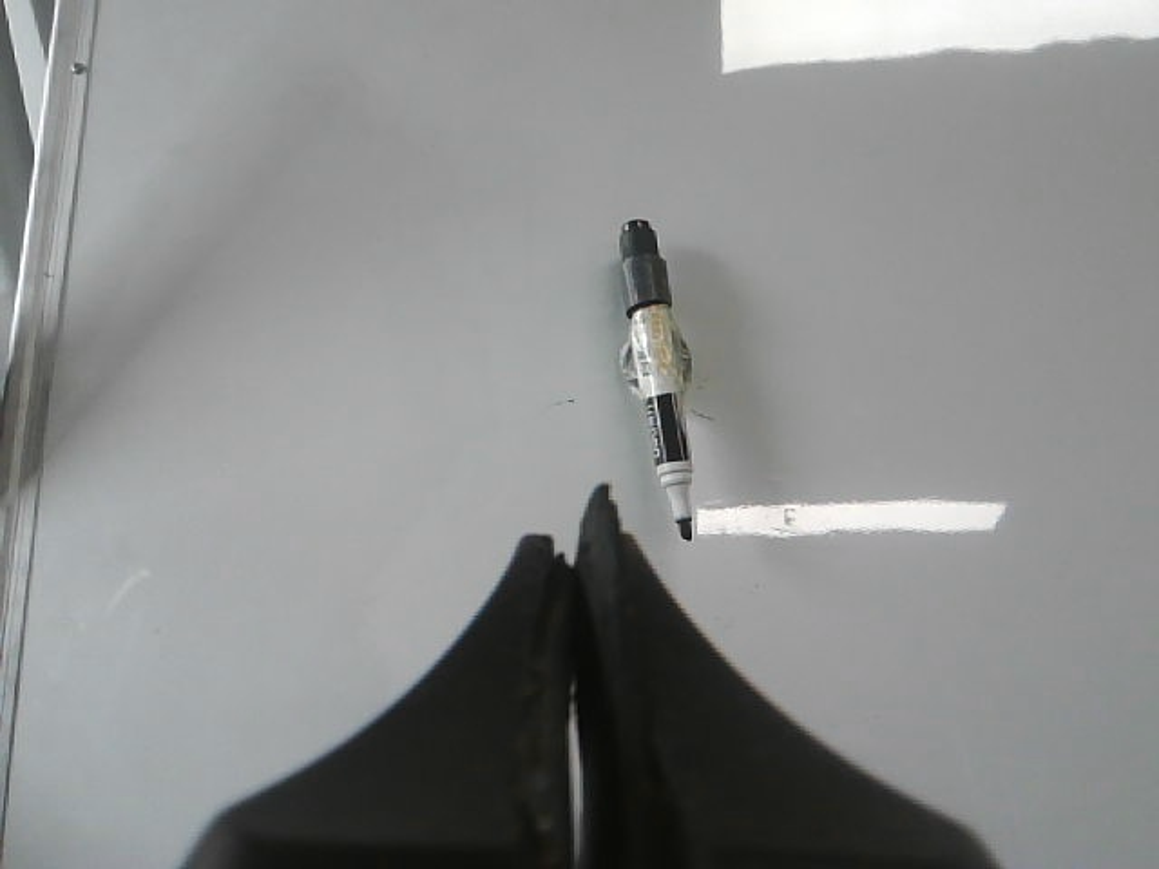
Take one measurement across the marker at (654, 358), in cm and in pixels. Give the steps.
Actual span ≈ 11.5 cm
Endpoints: (620, 232), (691, 490)
Apparent span = √((691 - 620)² + (490 - 232)²) = 268 px
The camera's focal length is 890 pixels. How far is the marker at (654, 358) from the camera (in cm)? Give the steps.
Depth = focal length × actual span / apparent span = 890 × 11.5 / 268 = 38.2 cm
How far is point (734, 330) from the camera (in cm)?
38.7
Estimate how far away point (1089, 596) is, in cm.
35.5
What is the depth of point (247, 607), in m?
0.37
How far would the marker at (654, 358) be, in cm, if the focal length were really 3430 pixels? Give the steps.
Depth = focal length × actual span / apparent span = 3430 × 11.5 / 268 = 147.2 cm
